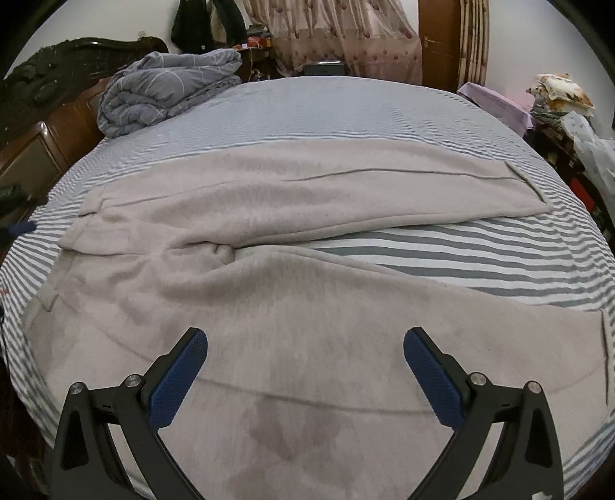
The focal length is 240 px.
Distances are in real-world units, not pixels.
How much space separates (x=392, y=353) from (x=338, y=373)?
0.133 feet

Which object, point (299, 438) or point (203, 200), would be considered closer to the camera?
point (299, 438)

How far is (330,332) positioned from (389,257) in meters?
0.084

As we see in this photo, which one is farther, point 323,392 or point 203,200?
point 203,200

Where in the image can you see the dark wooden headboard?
(50, 127)

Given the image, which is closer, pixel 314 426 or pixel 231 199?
pixel 314 426

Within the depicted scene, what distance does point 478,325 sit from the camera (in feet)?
0.490

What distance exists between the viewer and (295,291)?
182 millimetres

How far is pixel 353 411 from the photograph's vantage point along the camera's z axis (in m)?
0.126

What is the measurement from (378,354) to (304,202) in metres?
0.169

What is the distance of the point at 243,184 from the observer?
0.269 m

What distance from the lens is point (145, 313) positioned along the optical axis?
174mm

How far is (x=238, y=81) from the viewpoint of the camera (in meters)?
1.083

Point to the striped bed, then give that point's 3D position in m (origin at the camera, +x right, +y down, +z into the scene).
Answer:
(423,246), at (0.110, -0.013, 0.202)

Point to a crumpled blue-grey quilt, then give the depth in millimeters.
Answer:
(169, 92), 601 millimeters

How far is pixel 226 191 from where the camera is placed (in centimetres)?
26.8

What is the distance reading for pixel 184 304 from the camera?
180 millimetres

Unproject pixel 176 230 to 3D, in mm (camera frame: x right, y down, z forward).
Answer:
(-144, -33, 233)

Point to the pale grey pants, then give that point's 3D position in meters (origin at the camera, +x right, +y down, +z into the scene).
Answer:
[308,215], at (0.002, -0.045, 0.231)

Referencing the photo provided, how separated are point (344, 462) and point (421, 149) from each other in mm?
413

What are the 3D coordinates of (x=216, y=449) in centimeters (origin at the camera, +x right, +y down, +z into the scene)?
(-6.0, 12.5, 11.2)
